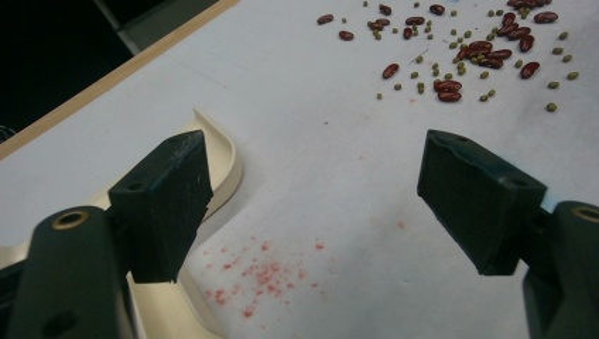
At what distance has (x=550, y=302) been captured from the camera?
65 millimetres

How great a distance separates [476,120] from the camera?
19.4 centimetres

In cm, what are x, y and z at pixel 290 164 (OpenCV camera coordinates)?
(-0.7, -0.4, 21.3)

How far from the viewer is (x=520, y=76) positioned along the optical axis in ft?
0.674

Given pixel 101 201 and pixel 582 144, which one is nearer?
pixel 582 144

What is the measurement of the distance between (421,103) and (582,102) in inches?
3.53

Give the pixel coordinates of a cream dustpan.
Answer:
(228,158)

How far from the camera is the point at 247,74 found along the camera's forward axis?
0.301 meters

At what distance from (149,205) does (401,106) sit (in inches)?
7.48

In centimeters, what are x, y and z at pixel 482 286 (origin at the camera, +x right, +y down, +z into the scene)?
(8.3, 5.3, 13.8)

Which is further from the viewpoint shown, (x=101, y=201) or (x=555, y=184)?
(x=101, y=201)

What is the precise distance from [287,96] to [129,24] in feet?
4.954

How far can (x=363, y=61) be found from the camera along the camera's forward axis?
263 millimetres

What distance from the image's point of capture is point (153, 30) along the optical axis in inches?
58.51

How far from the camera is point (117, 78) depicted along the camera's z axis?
402 mm

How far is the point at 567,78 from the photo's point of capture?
19.5 centimetres

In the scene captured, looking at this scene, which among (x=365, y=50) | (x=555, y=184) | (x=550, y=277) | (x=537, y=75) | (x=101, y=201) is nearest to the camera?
(x=550, y=277)

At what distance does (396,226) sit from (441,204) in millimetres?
70
